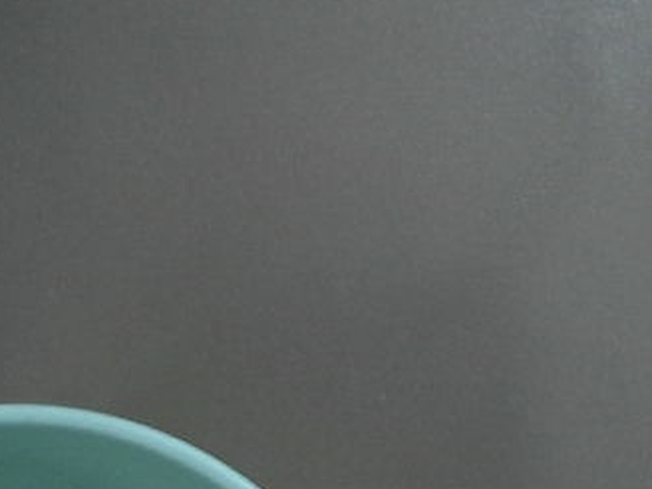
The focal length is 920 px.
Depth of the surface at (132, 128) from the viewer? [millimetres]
210 millimetres
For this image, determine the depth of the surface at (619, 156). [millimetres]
207 millimetres
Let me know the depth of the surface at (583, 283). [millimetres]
201 millimetres
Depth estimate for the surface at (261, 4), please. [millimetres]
216 millimetres
